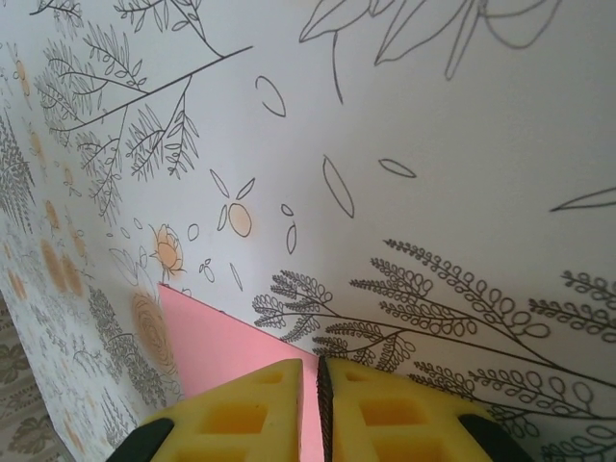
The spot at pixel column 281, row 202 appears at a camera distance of 8.7 cm.
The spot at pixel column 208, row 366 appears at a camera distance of 13.9 cm.
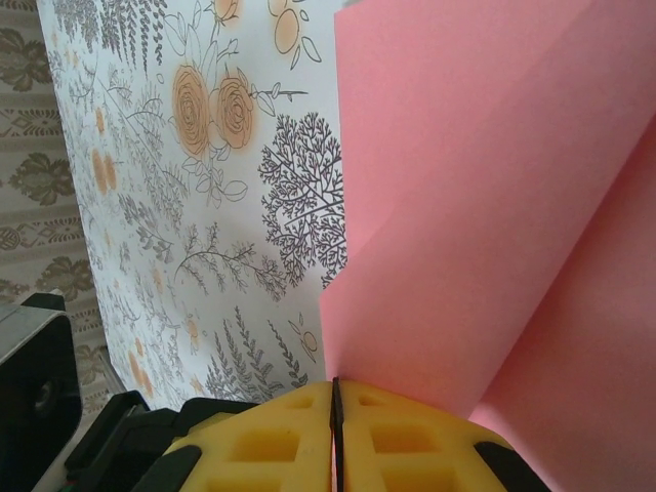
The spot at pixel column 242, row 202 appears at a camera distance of 16.2 cm.
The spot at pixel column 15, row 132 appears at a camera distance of 48.8 cm.
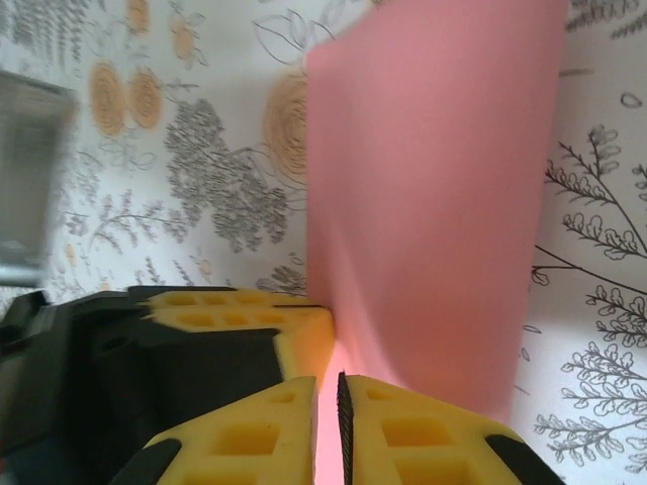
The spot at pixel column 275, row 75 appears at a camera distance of 14.4 cm.
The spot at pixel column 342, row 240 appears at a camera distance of 14.0 cm.
